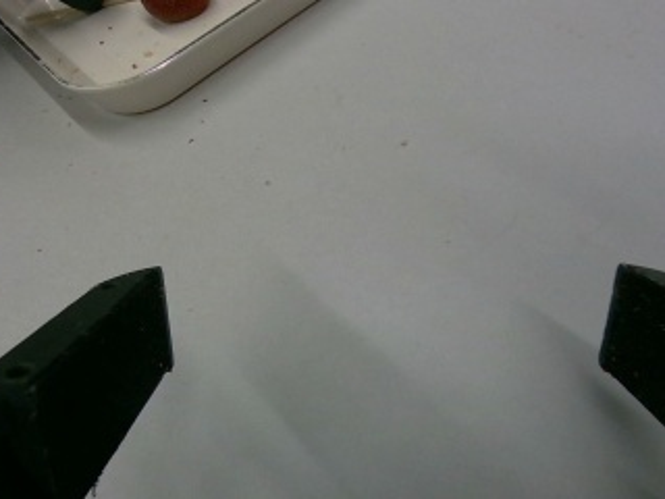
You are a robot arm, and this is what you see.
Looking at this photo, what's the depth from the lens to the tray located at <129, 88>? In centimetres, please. 16.2 cm
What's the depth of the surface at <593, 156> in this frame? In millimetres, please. 133 mm
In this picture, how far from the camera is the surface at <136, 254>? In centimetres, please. 14.3 cm
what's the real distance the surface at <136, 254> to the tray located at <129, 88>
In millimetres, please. 63 mm
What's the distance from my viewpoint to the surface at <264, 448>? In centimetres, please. 10.6 cm
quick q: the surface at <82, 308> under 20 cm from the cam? yes
